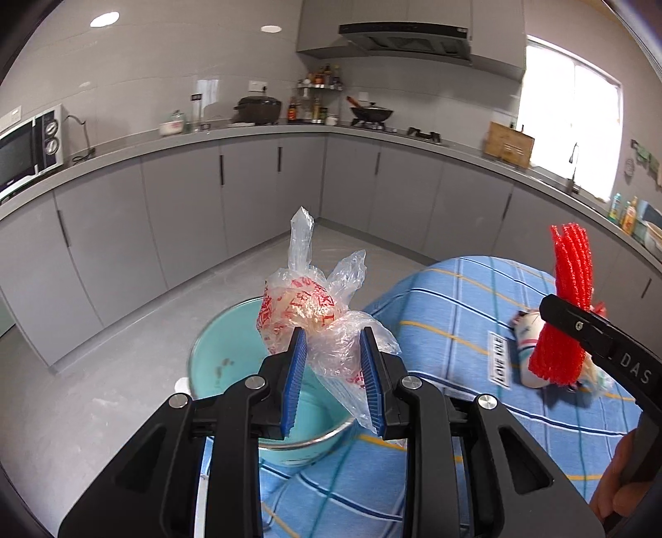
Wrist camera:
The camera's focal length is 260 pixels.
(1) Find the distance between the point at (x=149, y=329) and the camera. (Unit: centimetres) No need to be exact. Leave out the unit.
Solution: 96
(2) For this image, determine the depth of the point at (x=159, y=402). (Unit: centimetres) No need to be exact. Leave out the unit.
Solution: 69
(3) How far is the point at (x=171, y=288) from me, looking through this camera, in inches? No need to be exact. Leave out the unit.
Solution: 43
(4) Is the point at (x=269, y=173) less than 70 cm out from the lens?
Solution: No.
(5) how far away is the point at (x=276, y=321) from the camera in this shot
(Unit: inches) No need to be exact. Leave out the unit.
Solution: 5
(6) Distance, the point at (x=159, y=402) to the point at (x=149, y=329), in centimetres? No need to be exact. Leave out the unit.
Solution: 40
